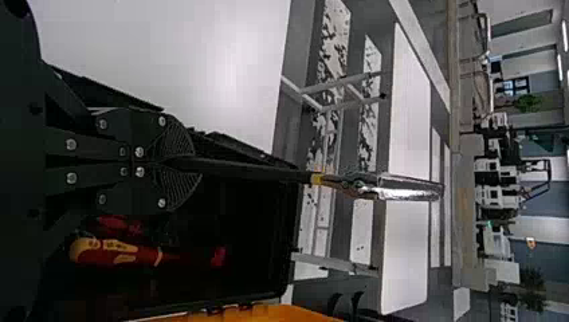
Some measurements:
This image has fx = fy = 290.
Input: How far does the camera sit from the red-and-yellow screwdriver @ (x=134, y=252), in m?
Output: 0.3m
Input: Checking: how far is the red-and-yellow screwdriver @ (x=134, y=252) from the surface at (x=210, y=66), in m?
Output: 0.3m
Input: Which of these is closer to the viewer: the surface at (x=210, y=66) or the surface at (x=528, y=219)?
Output: the surface at (x=210, y=66)
Input: How far away does the surface at (x=541, y=200) sit from the point where this was shot, in m?
Output: 8.7m
